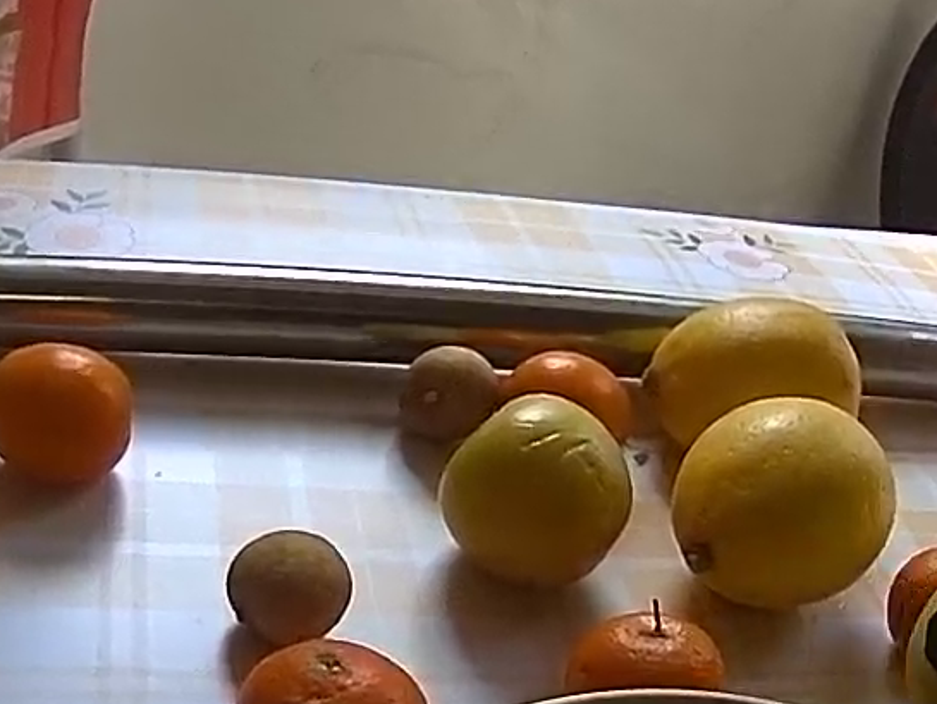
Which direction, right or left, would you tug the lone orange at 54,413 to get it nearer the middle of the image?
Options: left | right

right

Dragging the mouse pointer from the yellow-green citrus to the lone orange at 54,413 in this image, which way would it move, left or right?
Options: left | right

left

